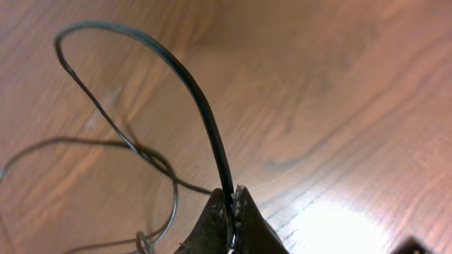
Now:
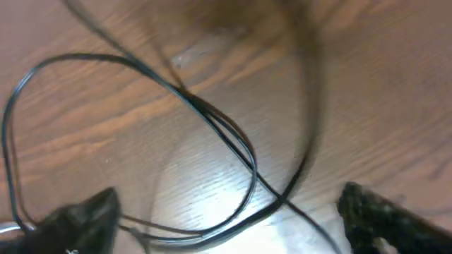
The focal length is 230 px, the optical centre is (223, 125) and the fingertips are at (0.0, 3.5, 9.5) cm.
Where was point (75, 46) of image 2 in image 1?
[23, 144]
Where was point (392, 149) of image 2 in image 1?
[252, 123]
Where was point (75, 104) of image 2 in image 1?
[34, 182]
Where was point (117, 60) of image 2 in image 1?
[52, 141]
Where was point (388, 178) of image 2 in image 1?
[259, 145]
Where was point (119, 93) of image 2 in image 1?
[60, 161]
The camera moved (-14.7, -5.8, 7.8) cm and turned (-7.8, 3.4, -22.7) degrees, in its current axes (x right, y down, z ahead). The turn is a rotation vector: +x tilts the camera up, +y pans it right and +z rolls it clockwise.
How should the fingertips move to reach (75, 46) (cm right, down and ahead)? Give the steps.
Match in image 1: (23, 144)
Lens distortion: small
With the camera's turn undone = (23, 144) rotated by (7.8, -3.4, 22.7) degrees = (8, 26)
Disparity in x = 8 - 75 = -67 px
Pixels from centre = 8 - 223 = -215 px
Depth = (focal length * move right - pixels from centre * move ahead) / disparity = (230 * (-14.7) - (-215) * 7.8) / (-67) = (-3381 - (-1677)) / (-67) = -1704 / (-67) = 25.4 cm
Right of the camera: about -16.6 cm
Down from the camera: about -8.9 cm
From the fingertips = (right, down, depth) - fingertips = (-16.6, -8.9, 25.4) - (0.0, 3.5, 9.5) = (-16.6, -12.4, 15.9) cm
Between the fingers? no
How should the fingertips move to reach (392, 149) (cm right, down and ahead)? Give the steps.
Match in image 1: (252, 123)
Lens distortion: small
With the camera's turn undone = (252, 123) rotated by (7.8, -3.4, 22.7) degrees = (243, 101)
Disparity in x = 243 - 392 = -149 px
Pixels from centre = 243 - 223 = 20 px
Depth = (focal length * move right - pixels from centre * move ahead) / disparity = (230 * (-14.7) - 20 * 7.8) / (-149) = (-3381 - 156) / (-149) = -3537 / (-149) = 23.7 cm
Right of the camera: about 17.6 cm
Down from the camera: about 2.5 cm
From the fingertips = (right, down, depth) - fingertips = (17.6, 2.5, 23.7) - (0.0, 3.5, 9.5) = (17.6, -1.0, 14.2) cm
Between the fingers? no
